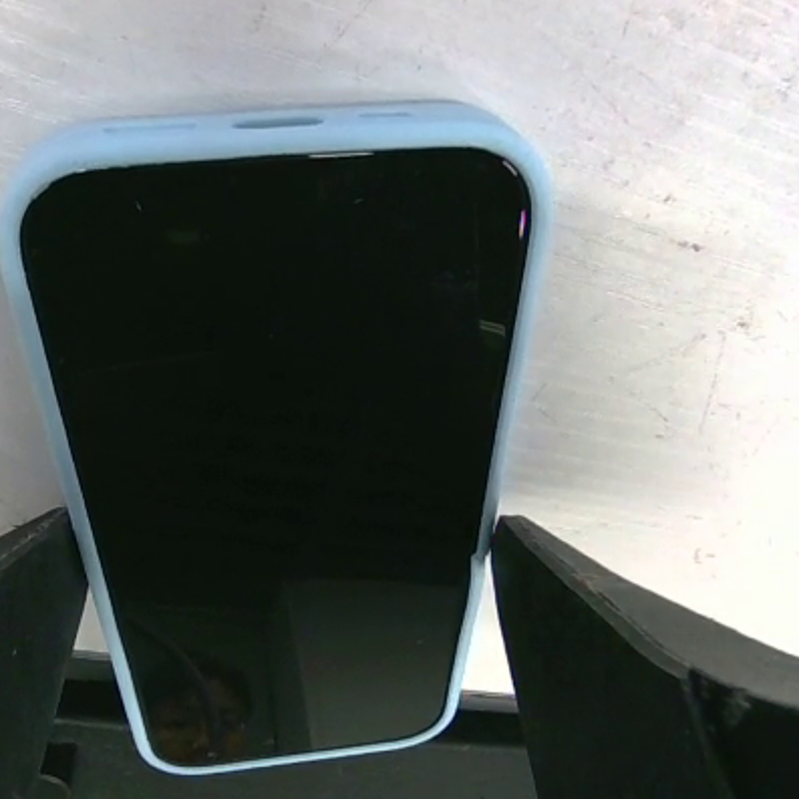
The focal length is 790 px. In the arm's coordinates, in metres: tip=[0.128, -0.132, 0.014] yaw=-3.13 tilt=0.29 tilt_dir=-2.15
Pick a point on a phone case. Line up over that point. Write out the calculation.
Phone case: pixel (278, 123)
Where the gripper would land: (287, 528)
Error right in the picture ≈ 0.000 m
Error up in the picture ≈ 0.074 m
Picture right, in the arm's axes = (cos(yaw), sin(yaw)) = (cos(-3.13), sin(-3.13)) = (-1.000, -0.012)
Picture up, in the arm's axes = (-sin(yaw), cos(yaw)) = (0.012, -1.000)
Move = error right × picture right + error up × picture up = 0.000 × (-1.000, -0.012) + 0.074 × (0.012, -1.000) = (0.001, -0.074) m
Target = tip + move = (0.128, -0.132) + (0.001, -0.074) = (0.129, -0.206) m
Distance to move = √(0.001² + (-0.074)²) = 0.074 m
Lined up before moving (within 0.02 m)? 0.074 ≥ 0.02, so no
